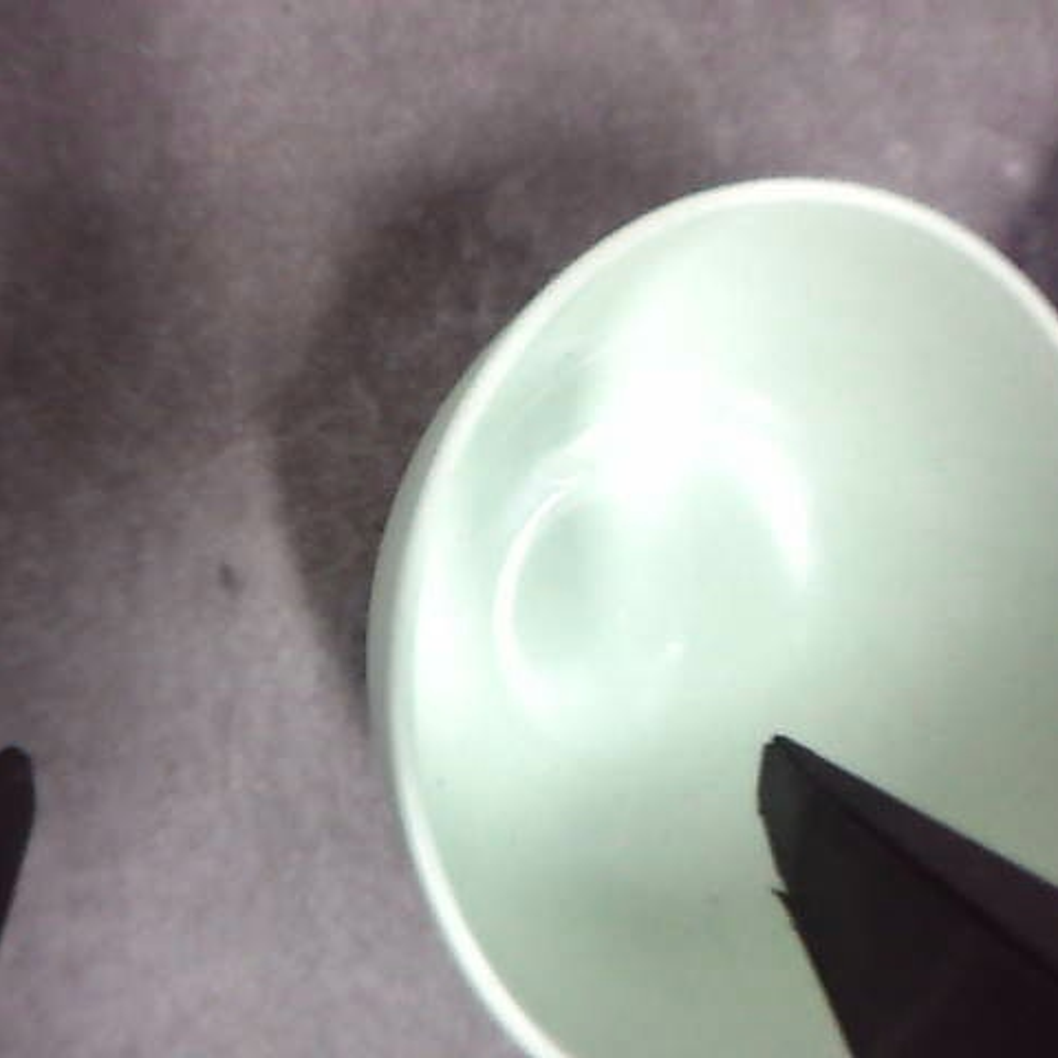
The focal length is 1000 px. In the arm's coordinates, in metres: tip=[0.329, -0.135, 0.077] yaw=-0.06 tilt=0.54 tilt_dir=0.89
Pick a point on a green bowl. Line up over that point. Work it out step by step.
Green bowl: at (752, 486)
Spot straight below the gripper: (406, 769)
Gap right in the picture ≈ 0.089 m
Gap up in the picture ≈ 0.044 m
Picture right, in the arm's axes = (cos(yaw), sin(yaw)) = (cos(-0.06), sin(-0.06)) = (0.998, -0.060)
Picture up, in the arm's axes = (-sin(yaw), cos(yaw)) = (0.060, 0.998)
Move = gap right × picture right + gap up × picture up = 0.089 × (0.998, -0.060) + 0.044 × (0.060, 0.998) = (0.091, 0.039) m
Goal = tip + move = (0.329, -0.135) + (0.091, 0.039) = (0.420, -0.096) m
Distance to move = √(0.091² + 0.039²) = 0.099 m
Lined up before the move (within 0.02 m)? 0.099 ≥ 0.02, so no
